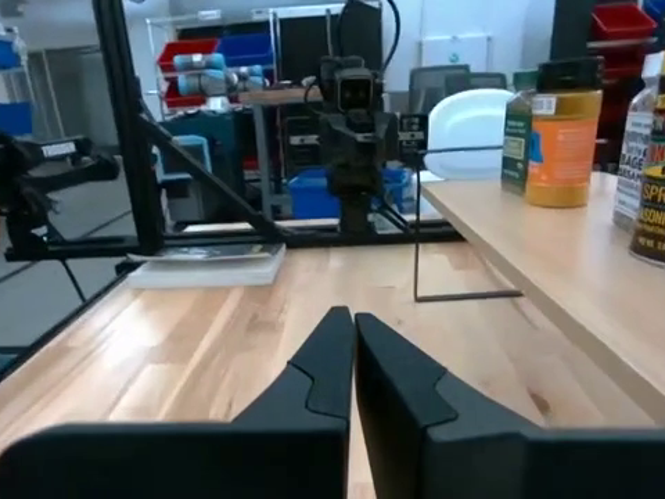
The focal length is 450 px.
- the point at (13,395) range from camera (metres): 0.41
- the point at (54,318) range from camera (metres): 2.28
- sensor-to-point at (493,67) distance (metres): 4.17
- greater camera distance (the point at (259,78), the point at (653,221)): point at (259,78)
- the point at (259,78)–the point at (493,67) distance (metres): 2.27
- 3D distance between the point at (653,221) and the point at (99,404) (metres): 0.44
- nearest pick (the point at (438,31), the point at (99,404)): point at (99,404)
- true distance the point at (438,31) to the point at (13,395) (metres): 4.45
